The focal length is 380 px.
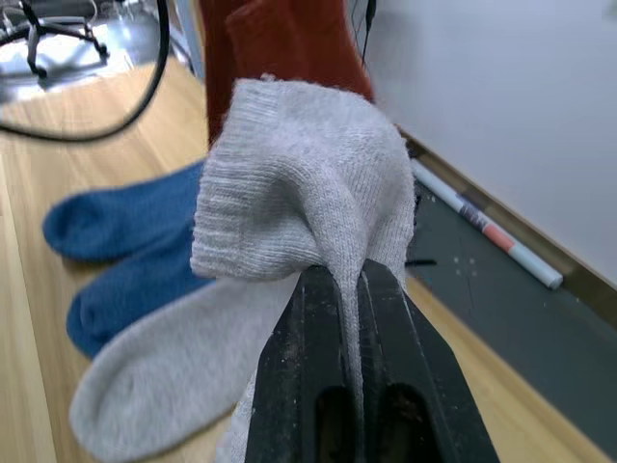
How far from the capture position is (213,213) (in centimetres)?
10.0

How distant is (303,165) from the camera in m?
0.094

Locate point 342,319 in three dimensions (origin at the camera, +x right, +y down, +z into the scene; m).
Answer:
(0.006, 0.017, 0.070)

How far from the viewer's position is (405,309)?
71mm

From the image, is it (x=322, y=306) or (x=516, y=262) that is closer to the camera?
(x=322, y=306)

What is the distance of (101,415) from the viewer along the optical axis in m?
0.231

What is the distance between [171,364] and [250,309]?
63 mm

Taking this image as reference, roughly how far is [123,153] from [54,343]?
0.225m

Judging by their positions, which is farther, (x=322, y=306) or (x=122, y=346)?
(x=122, y=346)

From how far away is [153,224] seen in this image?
331 mm

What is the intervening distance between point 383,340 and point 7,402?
294mm

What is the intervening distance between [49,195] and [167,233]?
0.161 m

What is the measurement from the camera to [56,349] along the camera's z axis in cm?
26.8

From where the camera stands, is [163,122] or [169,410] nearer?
[169,410]

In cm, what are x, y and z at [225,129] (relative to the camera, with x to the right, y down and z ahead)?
(-2.4, -2.8, 10.8)

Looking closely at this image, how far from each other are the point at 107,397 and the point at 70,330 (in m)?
0.062

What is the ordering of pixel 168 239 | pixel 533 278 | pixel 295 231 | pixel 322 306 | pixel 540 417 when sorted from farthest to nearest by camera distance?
pixel 533 278, pixel 168 239, pixel 540 417, pixel 295 231, pixel 322 306

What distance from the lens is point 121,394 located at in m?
0.235

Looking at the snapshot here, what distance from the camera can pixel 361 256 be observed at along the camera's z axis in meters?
0.087

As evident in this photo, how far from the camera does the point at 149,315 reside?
26.5 centimetres

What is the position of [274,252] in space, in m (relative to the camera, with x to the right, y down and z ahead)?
(-0.009, 0.006, 0.099)

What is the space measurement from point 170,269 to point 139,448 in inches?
4.89

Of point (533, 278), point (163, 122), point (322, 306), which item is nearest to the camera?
point (322, 306)
